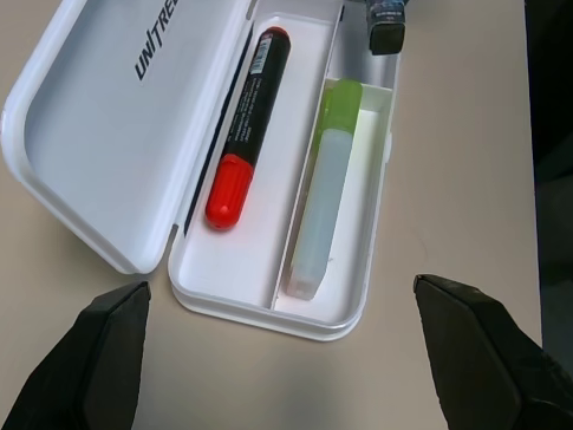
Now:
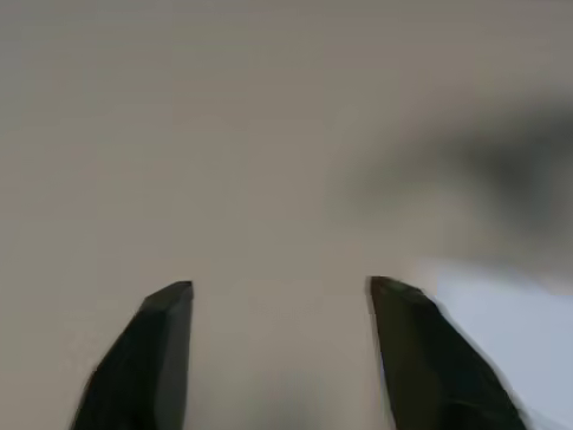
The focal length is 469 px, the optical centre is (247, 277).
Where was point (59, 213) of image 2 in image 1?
out of view
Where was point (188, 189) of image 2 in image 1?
out of view
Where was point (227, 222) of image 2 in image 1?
out of view
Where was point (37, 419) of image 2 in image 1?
out of view
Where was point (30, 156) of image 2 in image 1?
out of view
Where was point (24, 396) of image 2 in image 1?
out of view
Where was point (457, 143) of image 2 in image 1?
out of view
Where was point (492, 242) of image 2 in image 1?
out of view
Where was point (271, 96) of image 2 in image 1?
out of view
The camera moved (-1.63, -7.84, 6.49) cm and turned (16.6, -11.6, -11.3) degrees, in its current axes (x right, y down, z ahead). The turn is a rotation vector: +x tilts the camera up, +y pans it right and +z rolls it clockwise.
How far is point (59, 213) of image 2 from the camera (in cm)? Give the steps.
Same point in image 1: out of view, so can't triangulate
Depth ≈ 29.4 cm
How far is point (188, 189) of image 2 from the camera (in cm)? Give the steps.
Same point in image 1: out of view, so can't triangulate
Depth ≈ 30.9 cm
